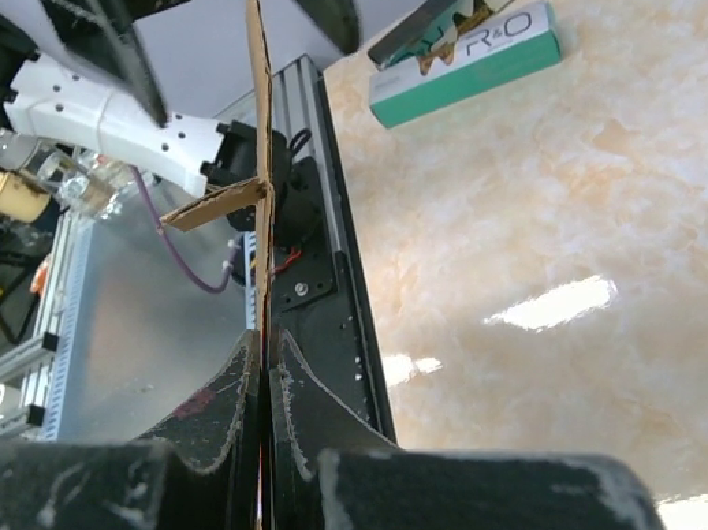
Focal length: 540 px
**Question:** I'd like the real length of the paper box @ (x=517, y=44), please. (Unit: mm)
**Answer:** 183

